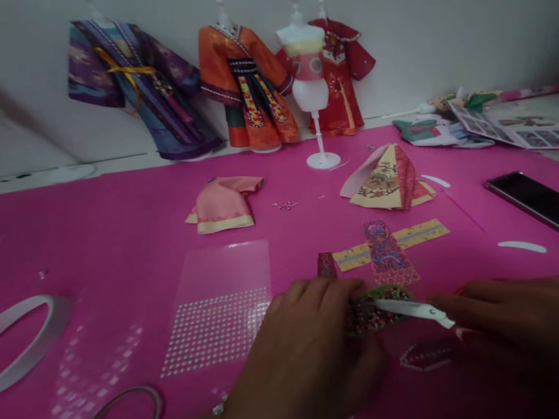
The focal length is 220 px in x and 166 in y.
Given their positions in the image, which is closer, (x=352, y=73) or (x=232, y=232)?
(x=232, y=232)

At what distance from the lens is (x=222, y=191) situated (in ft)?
1.178

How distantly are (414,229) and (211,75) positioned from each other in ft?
1.296

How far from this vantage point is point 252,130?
0.412 meters

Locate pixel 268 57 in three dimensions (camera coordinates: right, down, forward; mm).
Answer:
(-17, -305, 339)

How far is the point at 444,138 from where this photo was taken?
357 millimetres

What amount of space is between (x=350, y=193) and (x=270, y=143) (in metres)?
0.213

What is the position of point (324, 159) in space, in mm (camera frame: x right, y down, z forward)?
(81, -120, 400)

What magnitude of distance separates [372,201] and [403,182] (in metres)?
0.060

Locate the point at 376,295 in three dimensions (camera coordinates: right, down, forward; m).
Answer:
(0.096, 0.116, 0.217)

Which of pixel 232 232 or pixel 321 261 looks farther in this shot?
pixel 232 232

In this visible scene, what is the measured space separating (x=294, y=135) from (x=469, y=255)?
1.278 ft

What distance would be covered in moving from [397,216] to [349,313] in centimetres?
16.3

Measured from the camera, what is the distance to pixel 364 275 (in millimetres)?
237

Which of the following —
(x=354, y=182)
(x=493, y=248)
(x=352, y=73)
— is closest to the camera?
(x=493, y=248)

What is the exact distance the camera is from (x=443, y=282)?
202mm

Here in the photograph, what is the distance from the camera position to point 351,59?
37.6 cm

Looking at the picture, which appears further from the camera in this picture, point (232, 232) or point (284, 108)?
point (284, 108)

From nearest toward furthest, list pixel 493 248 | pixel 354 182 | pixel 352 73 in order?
pixel 493 248 → pixel 354 182 → pixel 352 73

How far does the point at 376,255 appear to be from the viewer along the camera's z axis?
0.810 feet

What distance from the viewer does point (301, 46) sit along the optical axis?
0.231m

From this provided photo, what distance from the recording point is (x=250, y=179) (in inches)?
14.89

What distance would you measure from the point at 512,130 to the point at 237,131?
0.586m
